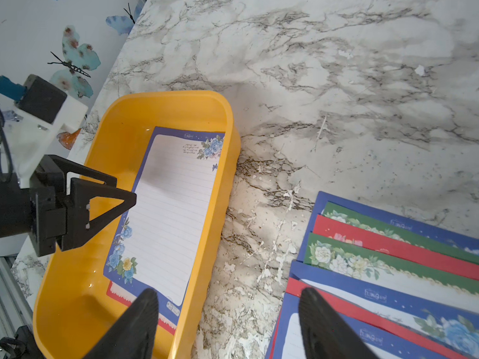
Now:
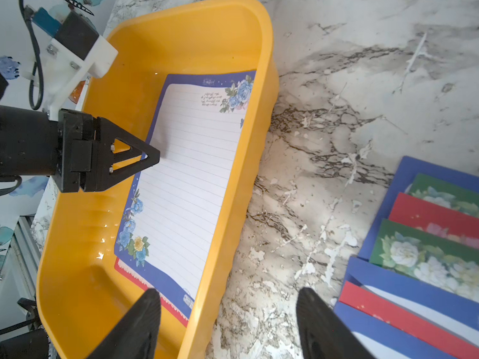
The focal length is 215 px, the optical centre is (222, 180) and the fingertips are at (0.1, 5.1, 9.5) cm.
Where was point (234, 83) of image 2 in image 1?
[208, 139]
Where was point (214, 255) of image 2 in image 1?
[197, 268]
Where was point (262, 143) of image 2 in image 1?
[231, 183]
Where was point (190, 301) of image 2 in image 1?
[176, 310]
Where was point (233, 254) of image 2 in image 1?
[211, 268]
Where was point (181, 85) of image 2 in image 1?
[167, 136]
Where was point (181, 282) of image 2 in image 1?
[167, 293]
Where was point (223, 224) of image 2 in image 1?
[203, 243]
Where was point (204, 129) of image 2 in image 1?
[185, 170]
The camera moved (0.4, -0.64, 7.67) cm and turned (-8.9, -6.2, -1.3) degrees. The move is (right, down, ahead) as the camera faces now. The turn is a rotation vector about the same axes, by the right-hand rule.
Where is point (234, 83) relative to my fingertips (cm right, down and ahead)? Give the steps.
In image 1: (208, 139)
Lens distortion: small, but non-square pixels can throw off triangulation
Depth by eye: about 23.9 cm
Right of the camera: about 1.3 cm
Down from the camera: about -10.1 cm
From the fingertips = (right, down, depth) - fingertips = (1.3, -10.1, 23.9) - (0.1, 5.1, 9.5) = (1.2, -15.2, 14.4) cm
Between the fingers? no
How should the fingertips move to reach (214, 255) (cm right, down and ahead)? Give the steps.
In image 1: (197, 268)
Lens distortion: small, but non-square pixels can throw off triangulation
Depth by eye: about 14.8 cm
Right of the camera: about -0.5 cm
Down from the camera: about 4.9 cm
From the fingertips = (right, down, depth) - fingertips = (-0.5, 4.9, 14.8) - (0.1, 5.1, 9.5) = (-0.6, -0.2, 5.3) cm
Between the fingers? no
